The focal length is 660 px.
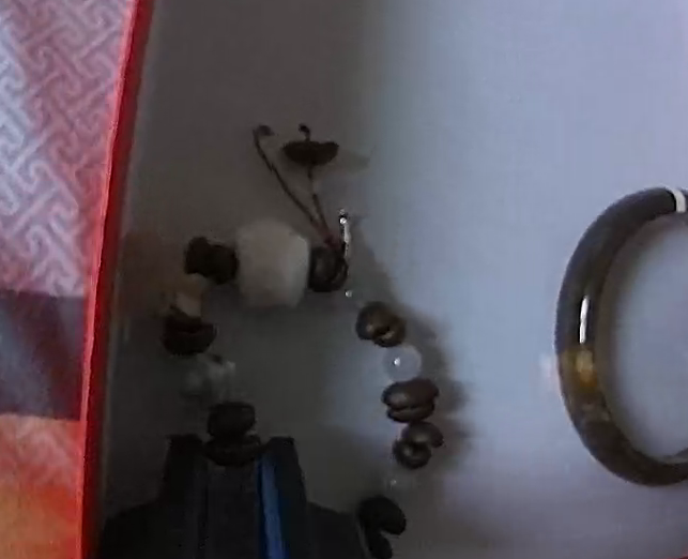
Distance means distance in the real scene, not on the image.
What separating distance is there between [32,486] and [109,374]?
0.02m

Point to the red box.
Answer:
(131, 164)

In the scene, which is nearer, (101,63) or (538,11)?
(101,63)

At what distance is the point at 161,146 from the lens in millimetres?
117

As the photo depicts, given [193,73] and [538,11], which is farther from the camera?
[538,11]

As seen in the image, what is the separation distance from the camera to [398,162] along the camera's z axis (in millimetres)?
138

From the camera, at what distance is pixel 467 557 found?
0.414 feet

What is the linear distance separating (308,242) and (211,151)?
0.03 m

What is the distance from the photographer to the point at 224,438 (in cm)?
10.9

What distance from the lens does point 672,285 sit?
165 millimetres

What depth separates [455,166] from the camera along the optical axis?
0.14 m

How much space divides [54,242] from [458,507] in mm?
94

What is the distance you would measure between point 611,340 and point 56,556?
0.425 feet

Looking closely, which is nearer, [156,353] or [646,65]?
[156,353]

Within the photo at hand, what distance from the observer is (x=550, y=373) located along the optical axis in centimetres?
14.2

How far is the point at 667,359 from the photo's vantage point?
159 mm

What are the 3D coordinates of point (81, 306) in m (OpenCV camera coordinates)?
(-0.045, 0.005, 0.108)

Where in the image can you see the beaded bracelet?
(302, 314)

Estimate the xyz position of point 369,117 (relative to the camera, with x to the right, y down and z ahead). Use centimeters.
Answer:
(0.6, -3.4, 13.8)
